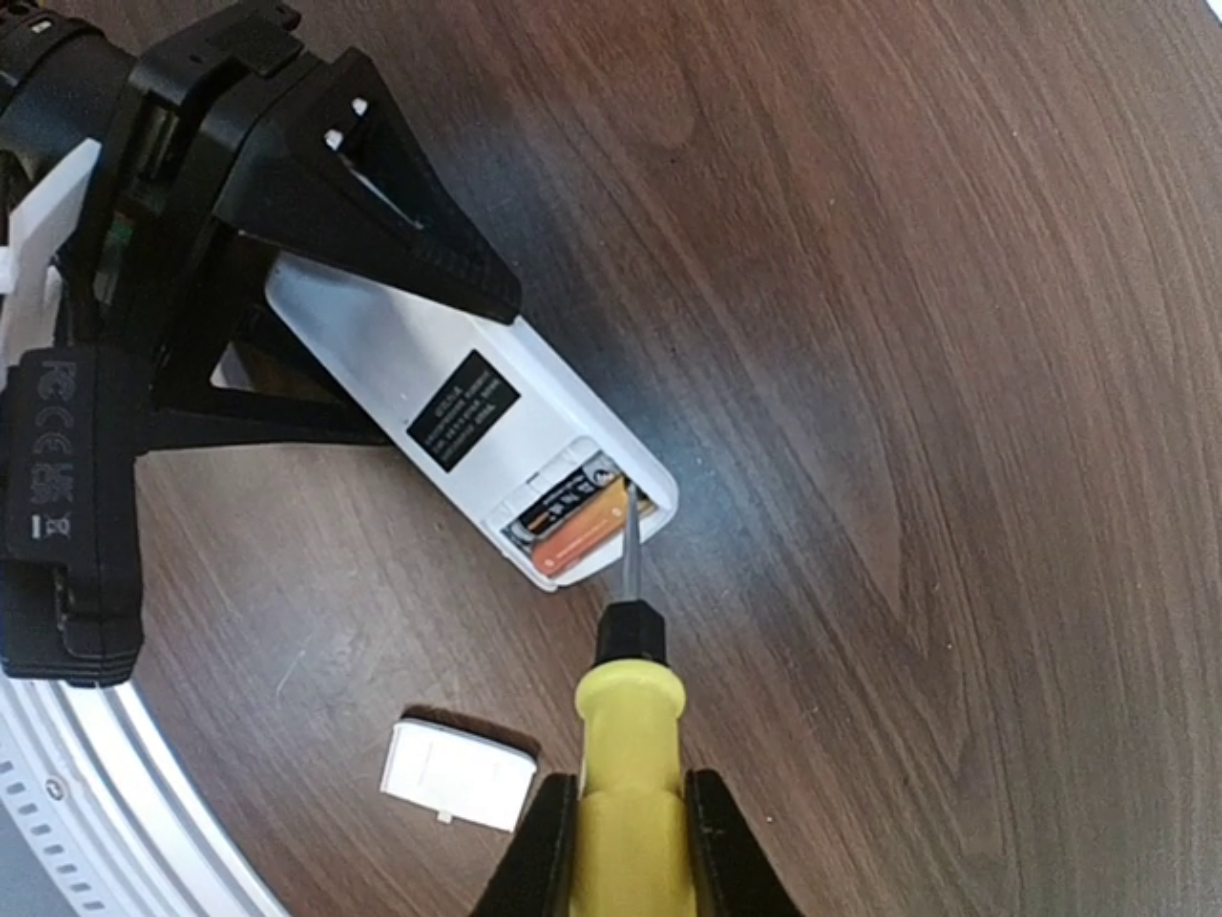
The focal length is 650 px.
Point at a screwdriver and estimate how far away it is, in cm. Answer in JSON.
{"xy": [634, 860], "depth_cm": 6.7}
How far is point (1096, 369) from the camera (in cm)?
22.2
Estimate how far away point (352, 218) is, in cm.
11.2
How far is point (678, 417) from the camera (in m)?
0.204
